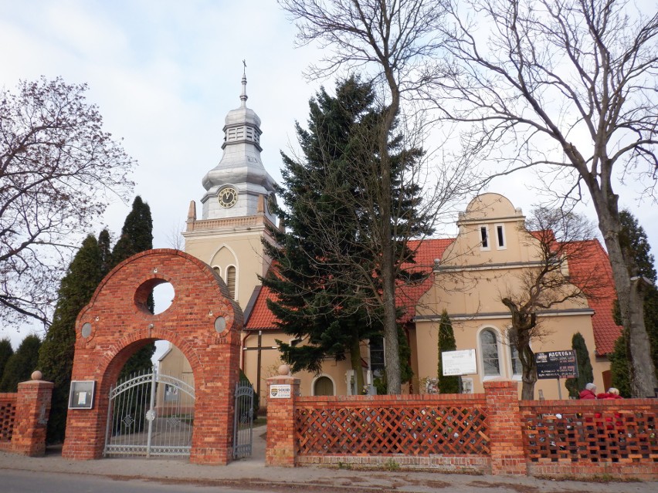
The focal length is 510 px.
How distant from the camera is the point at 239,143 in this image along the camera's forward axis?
37688 millimetres

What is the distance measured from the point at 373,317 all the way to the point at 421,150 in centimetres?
534

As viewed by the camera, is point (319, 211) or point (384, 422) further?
point (319, 211)

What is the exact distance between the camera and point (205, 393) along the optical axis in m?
11.1

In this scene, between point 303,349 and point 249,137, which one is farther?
point 249,137

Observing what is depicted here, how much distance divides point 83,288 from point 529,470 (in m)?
13.2

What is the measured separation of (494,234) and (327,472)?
13624 millimetres

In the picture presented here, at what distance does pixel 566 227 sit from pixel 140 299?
12.5m

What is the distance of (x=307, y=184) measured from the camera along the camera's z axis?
1617 cm

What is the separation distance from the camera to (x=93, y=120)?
16.0m

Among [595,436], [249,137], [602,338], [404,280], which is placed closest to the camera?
[595,436]

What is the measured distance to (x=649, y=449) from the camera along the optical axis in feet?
29.9

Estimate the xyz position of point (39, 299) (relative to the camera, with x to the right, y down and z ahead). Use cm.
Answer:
(-917, 168, 1620)

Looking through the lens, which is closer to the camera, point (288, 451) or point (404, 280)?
point (288, 451)

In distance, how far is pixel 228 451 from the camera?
427 inches

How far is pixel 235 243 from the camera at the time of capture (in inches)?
1291

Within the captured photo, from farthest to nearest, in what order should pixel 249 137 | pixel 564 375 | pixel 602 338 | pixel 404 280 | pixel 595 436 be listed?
pixel 249 137
pixel 602 338
pixel 404 280
pixel 564 375
pixel 595 436

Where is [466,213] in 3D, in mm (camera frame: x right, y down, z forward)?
(4284, -1032, 15930)

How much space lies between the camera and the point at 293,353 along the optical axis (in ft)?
55.3

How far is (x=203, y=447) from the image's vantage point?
35.3ft

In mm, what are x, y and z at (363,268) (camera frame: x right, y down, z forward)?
(908, 571, 13539)

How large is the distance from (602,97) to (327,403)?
9.37m

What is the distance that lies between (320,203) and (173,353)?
1987cm
